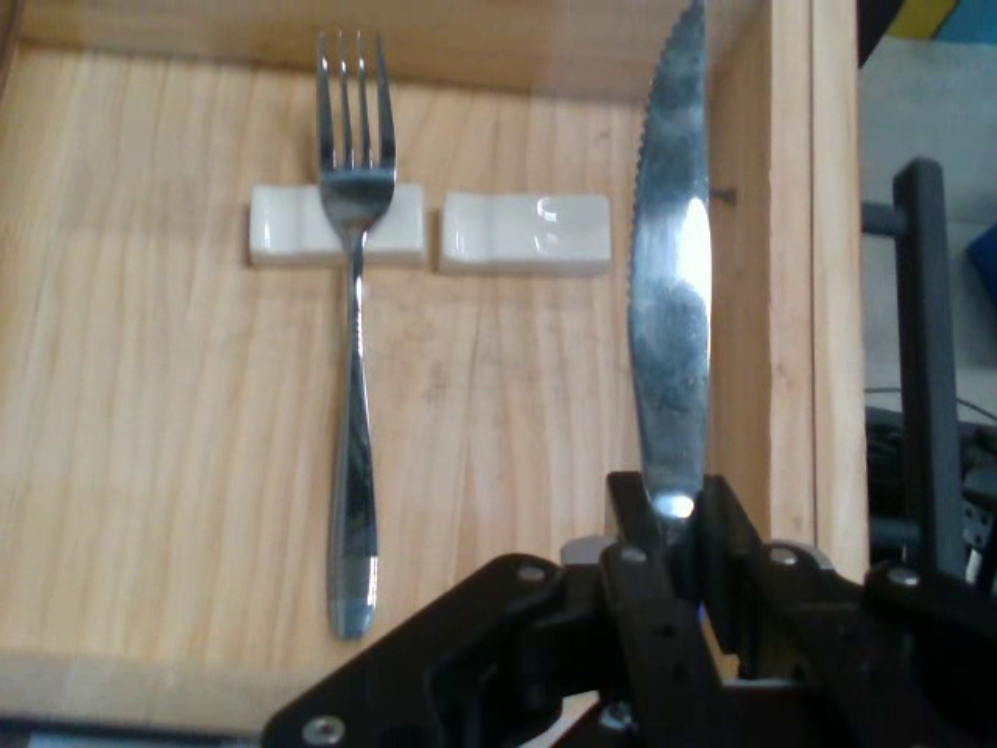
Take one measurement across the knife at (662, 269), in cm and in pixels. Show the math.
Actual span: about 1.4 cm
Opposite edges: (631, 269), (710, 270)
Span in the image = sqrt((710 - 631)^2 + (270 - 269)^2) = 79 px
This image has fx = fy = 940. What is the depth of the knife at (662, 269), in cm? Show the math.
Distance = focal length * actual span / span in the image = 940 * 1.4 / 79 = 16.7 cm
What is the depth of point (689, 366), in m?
0.17
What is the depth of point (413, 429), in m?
0.40
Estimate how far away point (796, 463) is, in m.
0.32
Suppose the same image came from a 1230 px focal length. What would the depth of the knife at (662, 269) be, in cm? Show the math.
Distance = focal length * actual span / span in the image = 1230 * 1.4 / 79 = 21.8 cm
